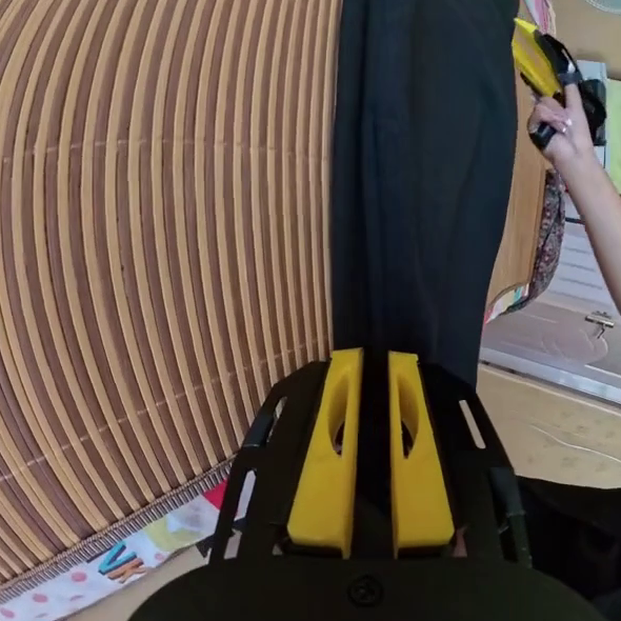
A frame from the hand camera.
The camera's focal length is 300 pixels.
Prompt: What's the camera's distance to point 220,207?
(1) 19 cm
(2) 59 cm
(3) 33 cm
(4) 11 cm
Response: 1

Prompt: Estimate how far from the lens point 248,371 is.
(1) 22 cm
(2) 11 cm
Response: 1

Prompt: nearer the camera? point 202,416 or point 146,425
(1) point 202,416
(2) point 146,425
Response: 2

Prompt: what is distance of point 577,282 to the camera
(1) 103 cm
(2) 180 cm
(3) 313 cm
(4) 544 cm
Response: 2

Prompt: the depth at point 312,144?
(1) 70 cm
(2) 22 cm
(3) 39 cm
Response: 2

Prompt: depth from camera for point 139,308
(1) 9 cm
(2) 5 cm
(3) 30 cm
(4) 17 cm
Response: 4

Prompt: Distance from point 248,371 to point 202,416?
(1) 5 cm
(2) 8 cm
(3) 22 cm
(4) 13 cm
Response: 1

